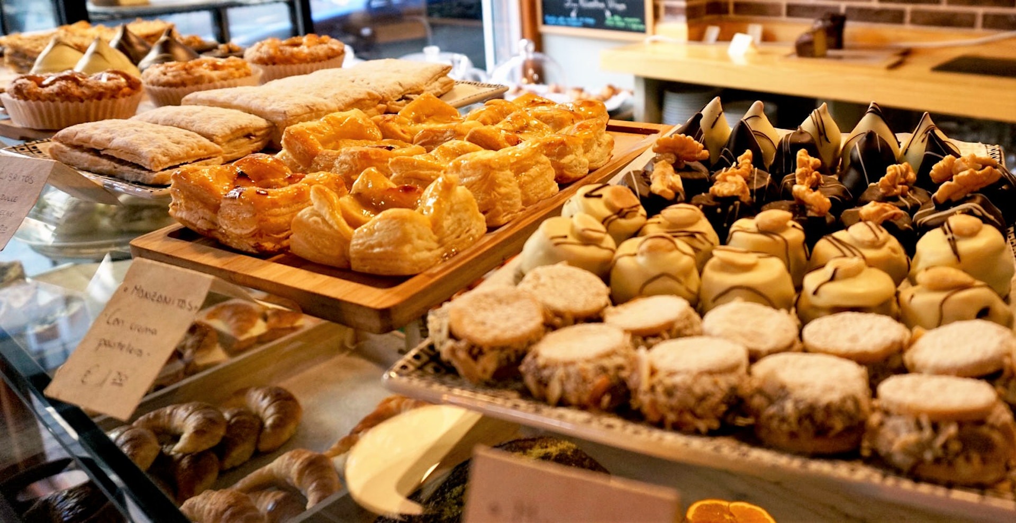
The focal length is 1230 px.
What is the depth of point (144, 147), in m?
0.838
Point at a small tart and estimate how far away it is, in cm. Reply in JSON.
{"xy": [196, 72], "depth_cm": 106.0}
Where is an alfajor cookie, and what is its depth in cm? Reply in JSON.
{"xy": [808, 402], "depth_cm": 50.0}
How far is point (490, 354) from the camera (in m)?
0.541
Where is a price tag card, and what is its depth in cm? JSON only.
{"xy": [130, 338], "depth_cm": 59.6}
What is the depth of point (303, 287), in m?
0.662
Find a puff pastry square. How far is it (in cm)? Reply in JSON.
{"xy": [131, 149], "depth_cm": 84.0}
